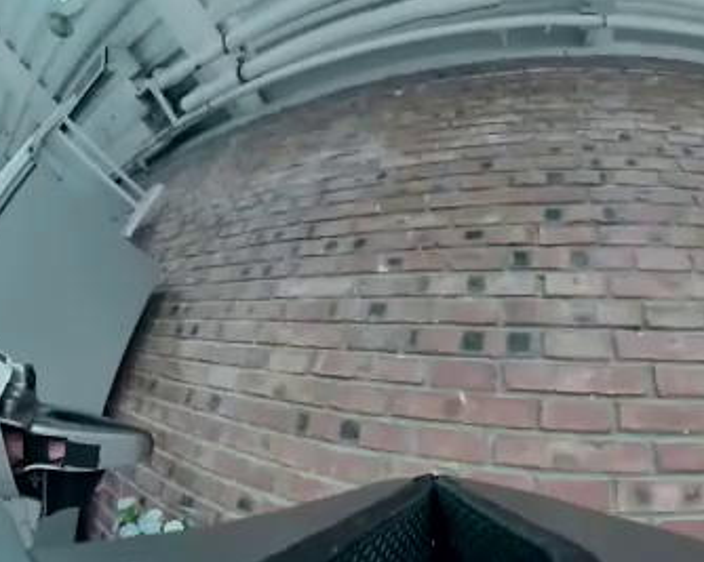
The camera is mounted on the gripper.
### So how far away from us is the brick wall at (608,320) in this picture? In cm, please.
I'd estimate 40.7 cm.

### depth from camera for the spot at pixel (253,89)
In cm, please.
Roughly 147.7 cm.

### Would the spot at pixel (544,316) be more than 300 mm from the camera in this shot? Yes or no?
Yes.

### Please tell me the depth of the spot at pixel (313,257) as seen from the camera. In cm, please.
Around 80.4 cm.

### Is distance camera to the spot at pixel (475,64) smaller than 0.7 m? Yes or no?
No.

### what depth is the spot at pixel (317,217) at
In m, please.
Its depth is about 0.892 m.

